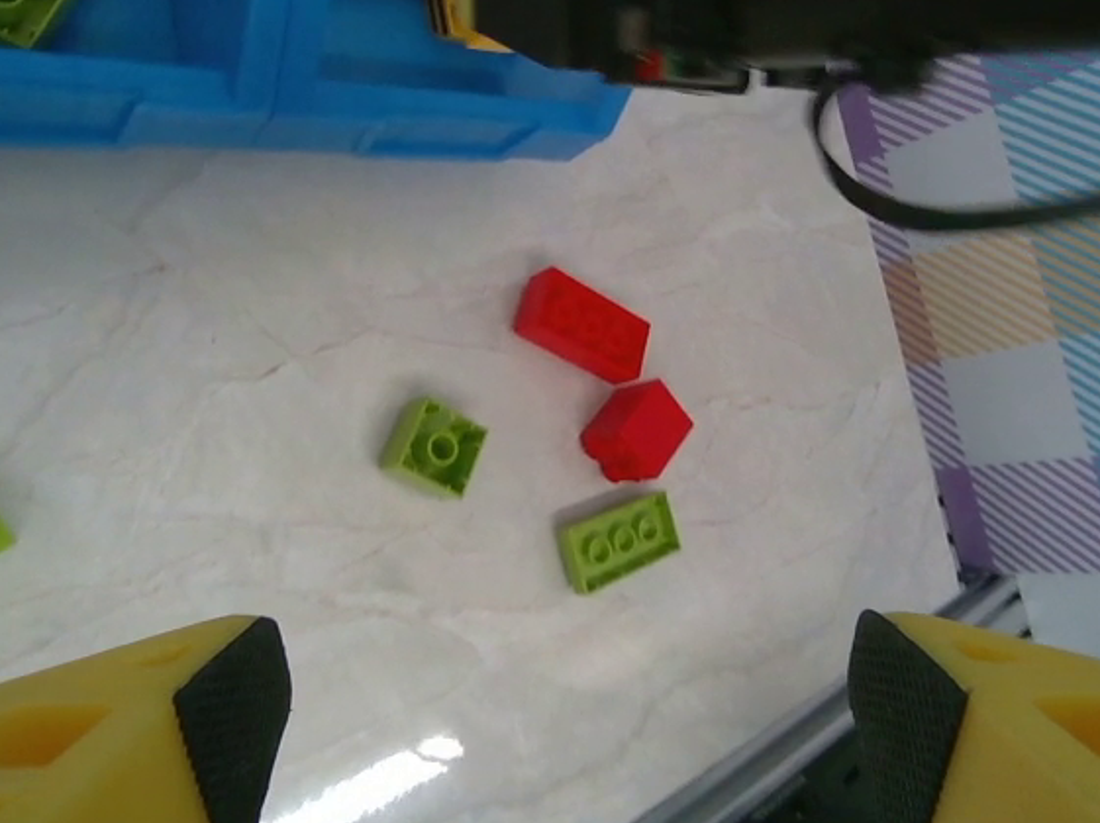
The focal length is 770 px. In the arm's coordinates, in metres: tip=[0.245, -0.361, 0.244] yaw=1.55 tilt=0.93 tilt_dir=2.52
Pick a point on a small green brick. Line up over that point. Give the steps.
Small green brick: at (434, 445)
Going straight down, the gripper lands at: (175, 603)
Error right in the picture ≈ 0.089 m
Error up in the picture ≈ 0.062 m
Picture right, in the arm's axes = (cos(yaw), sin(yaw)) = (cos(1.55), sin(1.55)) = (0.021, 1.000)
Picture up, in the arm's axes = (-sin(yaw), cos(yaw)) = (-1.000, 0.021)
Move = error right × picture right + error up × picture up = 0.089 × (0.021, 1.000) + 0.062 × (-1.000, 0.021) = (-0.060, 0.090) m
New position = tip + move = (0.245, -0.361) + (-0.060, 0.090) = (0.185, -0.271) m
Length of the move = √((-0.060)² + 0.090²) = 0.108 m
Lined up before moving (within 0.02 m)? 0.108 ≥ 0.02, so no
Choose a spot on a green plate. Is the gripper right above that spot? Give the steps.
Green plate: at (616, 541)
Going straight down, the gripper lands at: (175, 603)
Error right in the picture ≈ 0.187 m
Error up in the picture ≈ 0.025 m
Picture right, in the arm's axes = (cos(yaw), sin(yaw)) = (cos(1.55), sin(1.55)) = (0.021, 1.000)
Picture up, in the arm's axes = (-sin(yaw), cos(yaw)) = (-1.000, 0.021)
Move = error right × picture right + error up × picture up = 0.187 × (0.021, 1.000) + 0.025 × (-1.000, 0.021) = (-0.021, 0.188) m
New position = tip + move = (0.245, -0.361) + (-0.021, 0.188) = (0.224, -0.173) m
Length of the move = √((-0.021)² + 0.188²) = 0.189 m
Lined up (within 0.02 m)? 0.189 ≥ 0.02, so no
